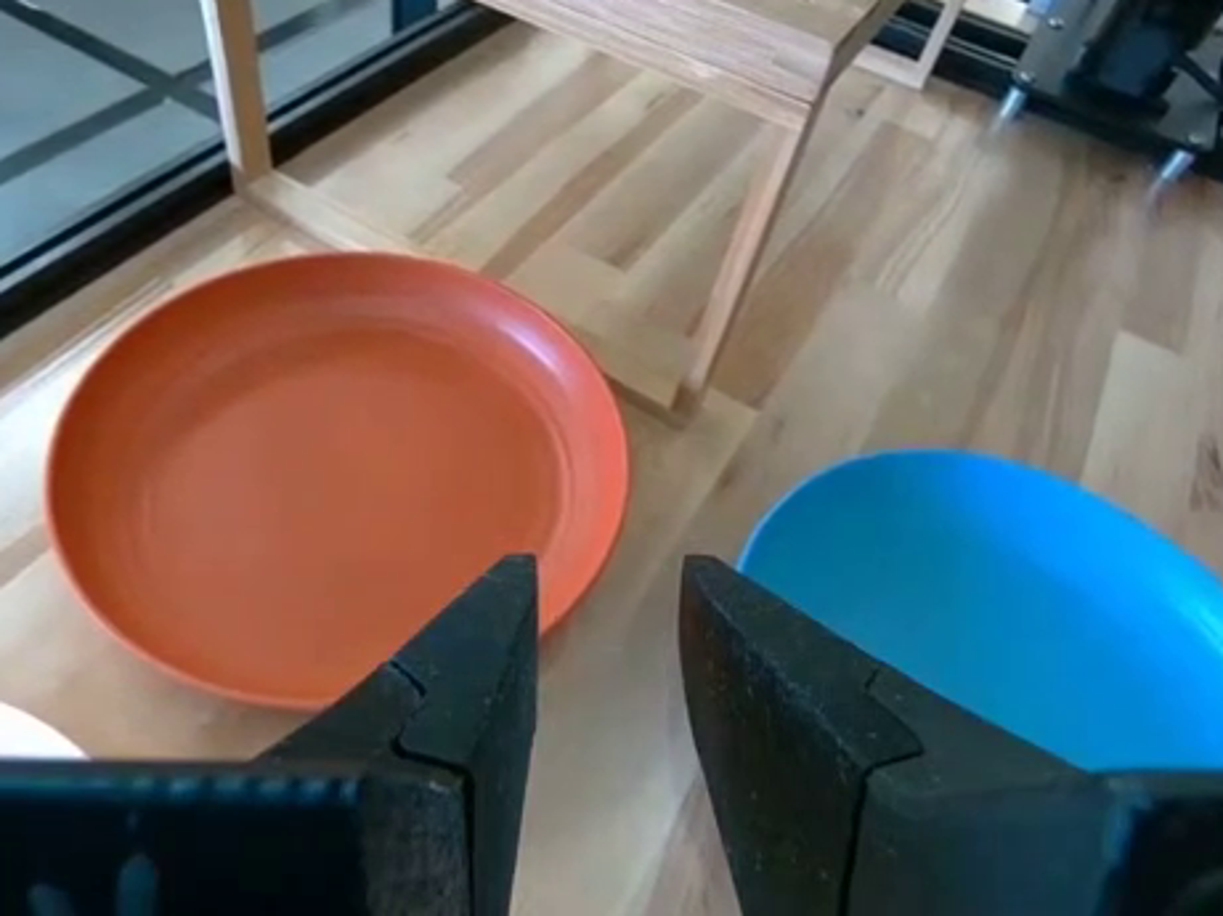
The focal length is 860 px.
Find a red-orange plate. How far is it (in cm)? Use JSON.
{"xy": [327, 465], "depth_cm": 32.6}
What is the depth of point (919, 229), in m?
0.478
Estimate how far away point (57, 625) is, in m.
0.278
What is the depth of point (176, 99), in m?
1.997
